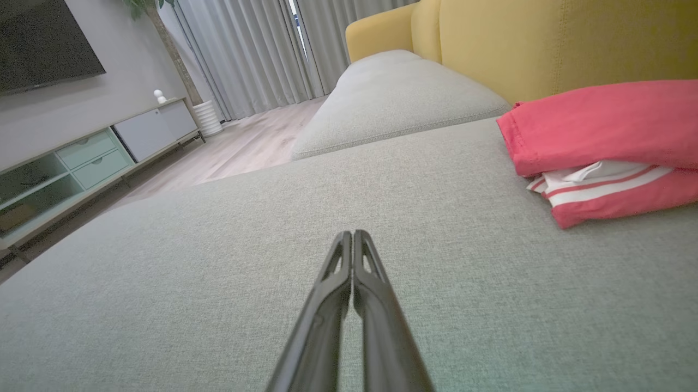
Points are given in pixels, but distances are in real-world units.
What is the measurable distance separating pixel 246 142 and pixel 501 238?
8.323 feet

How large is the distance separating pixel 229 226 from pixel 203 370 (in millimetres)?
167

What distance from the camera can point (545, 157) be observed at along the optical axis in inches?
8.33

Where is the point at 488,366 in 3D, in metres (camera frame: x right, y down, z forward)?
(0.075, 0.080, 0.142)

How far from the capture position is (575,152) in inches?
7.95

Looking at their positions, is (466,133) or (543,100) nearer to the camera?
(543,100)

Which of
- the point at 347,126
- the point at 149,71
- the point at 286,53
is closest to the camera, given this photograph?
the point at 347,126

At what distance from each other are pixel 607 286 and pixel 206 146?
316.4cm

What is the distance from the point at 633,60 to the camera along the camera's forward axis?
440 millimetres

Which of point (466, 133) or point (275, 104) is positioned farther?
point (275, 104)

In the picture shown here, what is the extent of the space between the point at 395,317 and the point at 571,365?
0.433 feet

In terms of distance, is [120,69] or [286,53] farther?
[286,53]

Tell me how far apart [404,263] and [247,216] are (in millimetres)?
205

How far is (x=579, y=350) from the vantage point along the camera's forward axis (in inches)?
5.34

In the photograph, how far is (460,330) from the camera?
6.25 inches

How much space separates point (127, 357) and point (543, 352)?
29.1 cm

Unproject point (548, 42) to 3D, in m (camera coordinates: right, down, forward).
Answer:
(0.369, -0.326, 0.478)

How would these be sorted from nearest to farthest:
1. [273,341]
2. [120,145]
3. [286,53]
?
[273,341]
[120,145]
[286,53]

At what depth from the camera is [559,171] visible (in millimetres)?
214

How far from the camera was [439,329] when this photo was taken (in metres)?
0.163

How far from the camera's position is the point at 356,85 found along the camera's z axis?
1054 mm

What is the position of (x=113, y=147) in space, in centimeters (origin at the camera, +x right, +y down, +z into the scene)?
(-174.1, -52.0, 192.3)

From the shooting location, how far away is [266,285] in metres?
0.224
